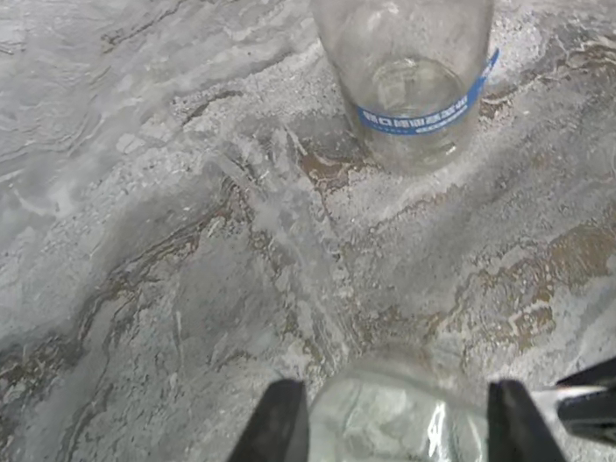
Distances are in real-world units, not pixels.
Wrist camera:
distance pixel (41, 325) to pixel (308, 203) = 15 cm
pixel (308, 203) depth (from camera) = 34 cm
straight-line distance pixel (462, 369) to pixel (586, 185) = 11 cm
camera-nearest of pixel (41, 325) and pixel (586, 185) = pixel (586, 185)
nearer of pixel (462, 369) and pixel (60, 352) = pixel (462, 369)
depth at pixel (528, 44) = 33 cm
Euclidean distance pixel (406, 283) to pixel (60, 352) = 18 cm
